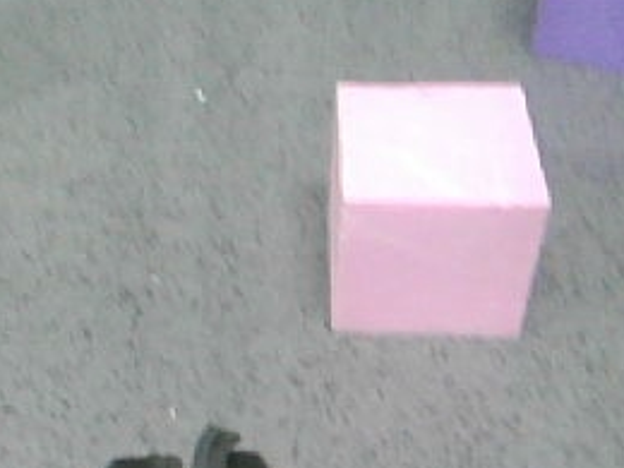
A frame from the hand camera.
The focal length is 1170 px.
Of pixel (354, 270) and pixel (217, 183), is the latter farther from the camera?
Yes
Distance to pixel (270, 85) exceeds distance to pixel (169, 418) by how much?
About 133mm
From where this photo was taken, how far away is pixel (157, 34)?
About 529mm
